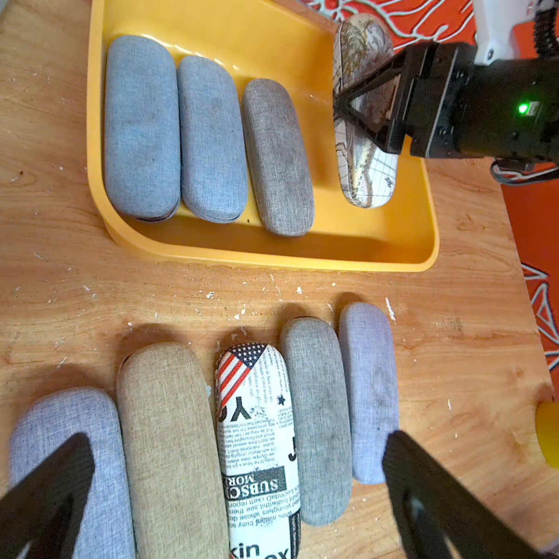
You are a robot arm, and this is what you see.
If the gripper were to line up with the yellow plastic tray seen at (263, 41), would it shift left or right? Right.
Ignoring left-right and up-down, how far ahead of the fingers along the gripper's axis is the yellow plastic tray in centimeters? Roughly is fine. 33 centimetres.
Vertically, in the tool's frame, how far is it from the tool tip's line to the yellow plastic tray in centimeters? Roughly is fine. Up: 14 centimetres.
